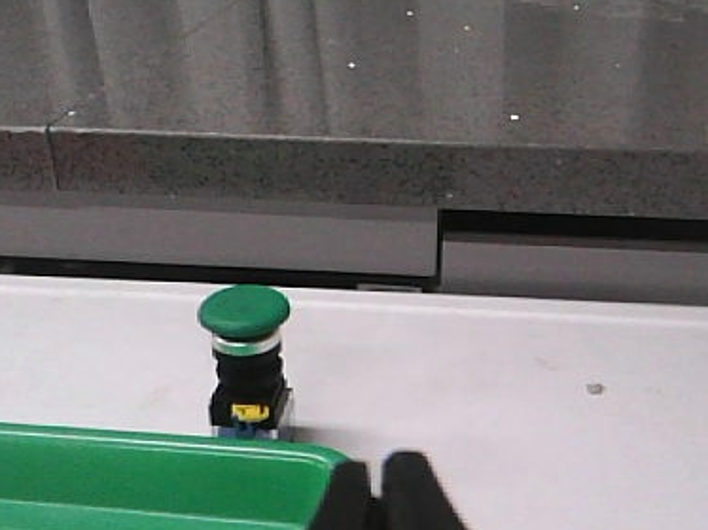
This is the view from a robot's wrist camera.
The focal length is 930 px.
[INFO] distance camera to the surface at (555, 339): 507 millimetres
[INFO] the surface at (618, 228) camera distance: 538 millimetres
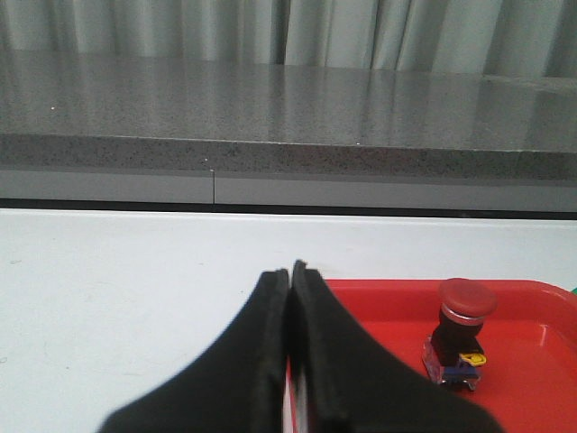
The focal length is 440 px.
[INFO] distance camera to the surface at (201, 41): 1016 millimetres
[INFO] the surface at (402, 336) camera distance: 377 millimetres
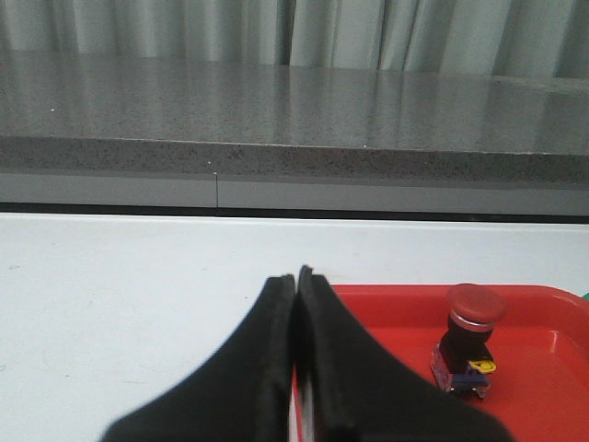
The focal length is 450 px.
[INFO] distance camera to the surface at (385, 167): 549 millimetres
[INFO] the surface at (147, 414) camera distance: 60 millimetres
